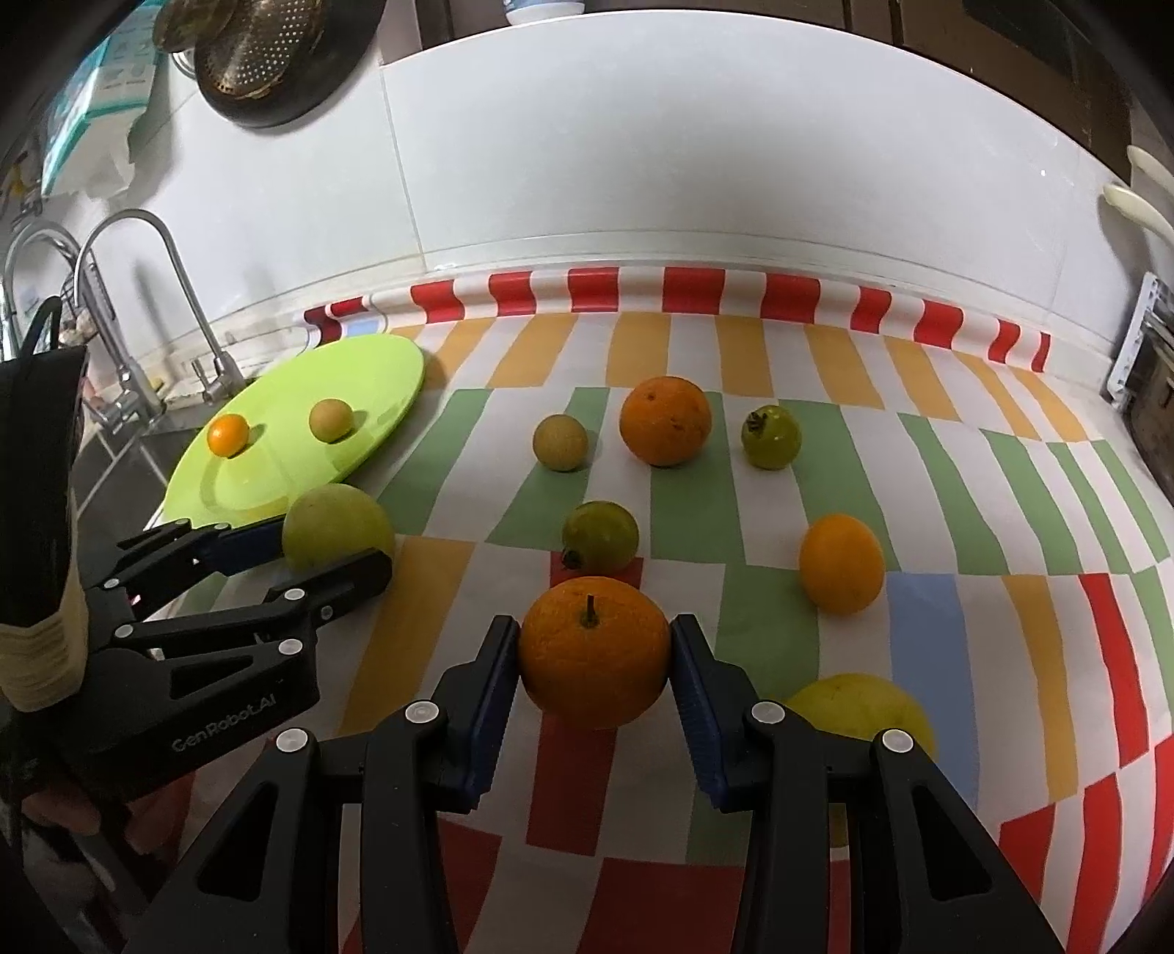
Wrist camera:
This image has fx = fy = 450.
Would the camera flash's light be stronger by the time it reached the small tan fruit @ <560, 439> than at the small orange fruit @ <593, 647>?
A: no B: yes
A

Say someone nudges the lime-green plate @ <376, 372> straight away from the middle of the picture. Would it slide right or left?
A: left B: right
A

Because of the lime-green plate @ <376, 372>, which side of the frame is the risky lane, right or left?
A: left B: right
A

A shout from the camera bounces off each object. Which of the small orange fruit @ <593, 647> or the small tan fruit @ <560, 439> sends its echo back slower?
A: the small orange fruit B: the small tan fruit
B

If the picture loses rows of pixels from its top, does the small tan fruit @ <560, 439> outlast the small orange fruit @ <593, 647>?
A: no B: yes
A

